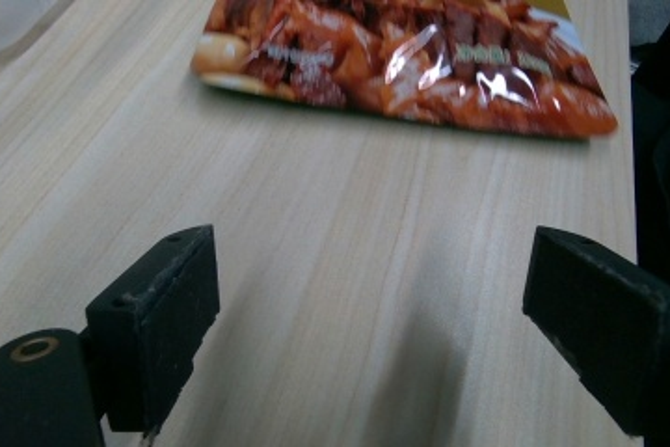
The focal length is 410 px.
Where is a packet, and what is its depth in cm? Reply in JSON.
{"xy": [475, 64], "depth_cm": 15.7}
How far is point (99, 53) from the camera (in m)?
0.146
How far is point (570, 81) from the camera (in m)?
0.163
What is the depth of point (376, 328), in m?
0.120
